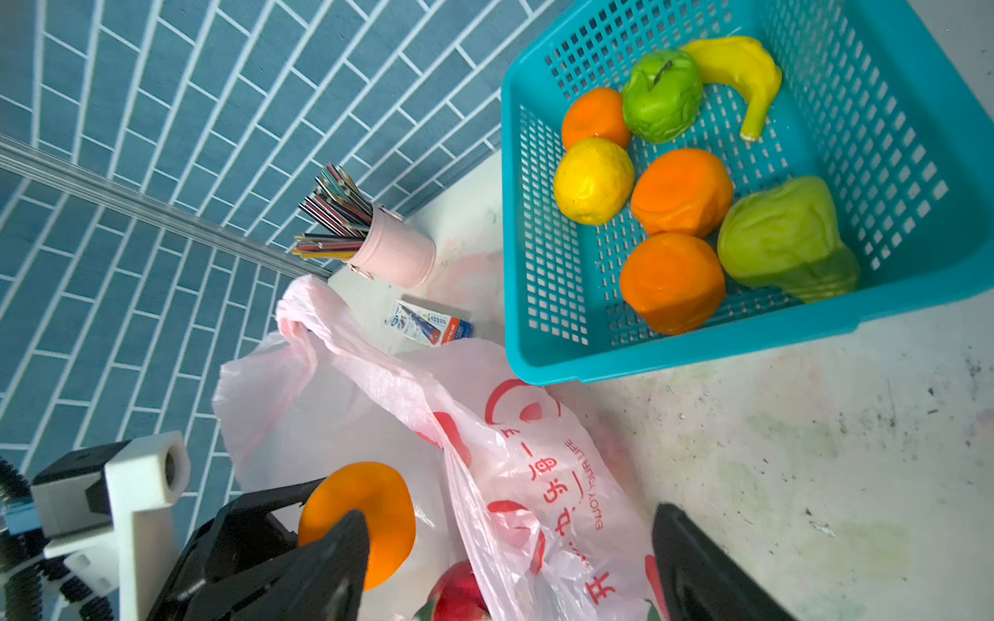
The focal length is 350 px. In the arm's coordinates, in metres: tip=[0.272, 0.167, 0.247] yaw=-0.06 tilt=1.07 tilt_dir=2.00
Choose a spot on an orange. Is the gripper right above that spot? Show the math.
Orange: pixel (386, 509)
Going straight down, the gripper lands at: (709, 502)
Error right in the image ≈ -0.158 m
Error up in the image ≈ -0.002 m
Image right, in the arm's axes = (cos(yaw), sin(yaw)) = (cos(-0.06), sin(-0.06)) = (0.998, -0.060)
Image up, in the arm's axes = (-sin(yaw), cos(yaw)) = (0.060, 0.998)
Move = error right · image right + error up · image up = -0.158 · (0.998, -0.060) + (-0.002) · (0.060, 0.998) = (-0.158, 0.007) m
New position = tip + move = (0.272, 0.167) + (-0.158, 0.007) = (0.114, 0.174) m
Length of the move = √((-0.158)² + 0.007²) = 0.158 m
Lined up (within 0.02 m)? 0.158 ≥ 0.02, so no
